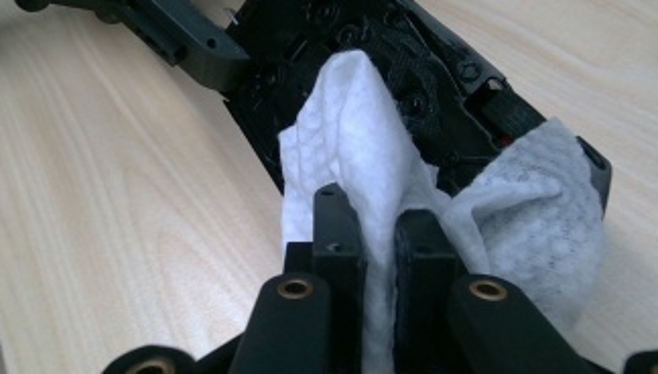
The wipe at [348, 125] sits 89 millimeters from the camera.
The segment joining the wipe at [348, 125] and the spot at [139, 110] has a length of 148 millimeters.
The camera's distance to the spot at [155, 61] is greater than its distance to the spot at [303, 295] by 151 millimeters.
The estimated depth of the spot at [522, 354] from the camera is 54 millimeters.
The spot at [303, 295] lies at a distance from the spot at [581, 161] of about 62 millimeters.
